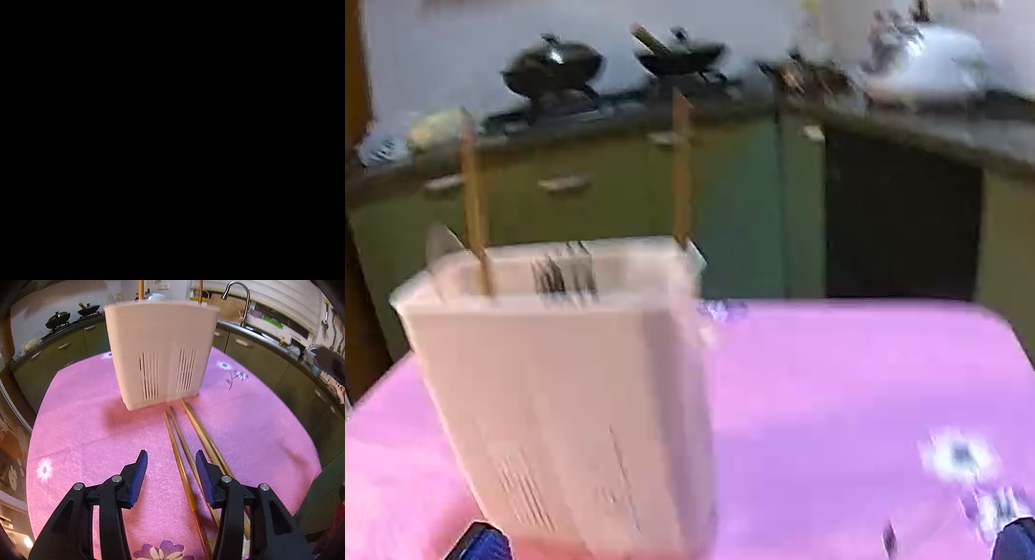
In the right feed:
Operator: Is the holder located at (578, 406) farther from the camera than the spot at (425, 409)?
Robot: nope
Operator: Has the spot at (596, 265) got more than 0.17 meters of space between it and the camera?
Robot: yep
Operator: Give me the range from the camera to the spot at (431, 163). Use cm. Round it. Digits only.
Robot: 149
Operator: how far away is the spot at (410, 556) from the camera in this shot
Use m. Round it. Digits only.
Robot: 0.30
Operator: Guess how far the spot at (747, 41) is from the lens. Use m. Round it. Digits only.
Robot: 2.14
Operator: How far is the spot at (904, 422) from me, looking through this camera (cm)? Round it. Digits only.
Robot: 37
